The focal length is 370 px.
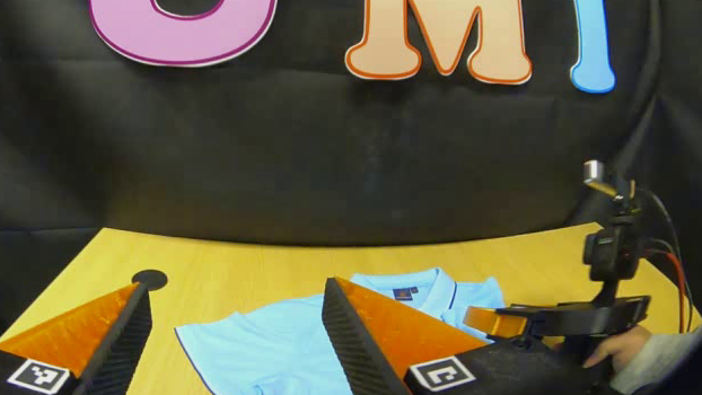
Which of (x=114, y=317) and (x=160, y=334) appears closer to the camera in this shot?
(x=114, y=317)

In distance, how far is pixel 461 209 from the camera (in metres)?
0.625

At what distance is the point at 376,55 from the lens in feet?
1.478

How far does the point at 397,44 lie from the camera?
450mm

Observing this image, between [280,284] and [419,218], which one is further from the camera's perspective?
[419,218]

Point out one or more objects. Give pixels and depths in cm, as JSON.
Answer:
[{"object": "spread sleeve", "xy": [220, 365], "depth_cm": 33.9}]

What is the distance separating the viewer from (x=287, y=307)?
1.490 feet

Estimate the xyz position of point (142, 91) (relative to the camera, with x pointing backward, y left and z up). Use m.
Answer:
(-0.399, 0.273, 0.156)

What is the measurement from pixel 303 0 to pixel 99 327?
0.450 meters

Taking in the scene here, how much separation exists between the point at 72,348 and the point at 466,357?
4.56 inches

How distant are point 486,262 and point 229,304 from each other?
433 millimetres

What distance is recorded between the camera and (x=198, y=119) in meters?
0.442

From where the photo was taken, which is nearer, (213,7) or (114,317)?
(114,317)

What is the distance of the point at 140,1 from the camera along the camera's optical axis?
0.332 metres

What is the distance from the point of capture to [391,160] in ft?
1.789

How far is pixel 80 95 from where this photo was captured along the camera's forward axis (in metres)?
0.375

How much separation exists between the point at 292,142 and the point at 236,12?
8.49 inches

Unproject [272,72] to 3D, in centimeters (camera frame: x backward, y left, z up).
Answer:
(-43.2, 9.7, 18.2)
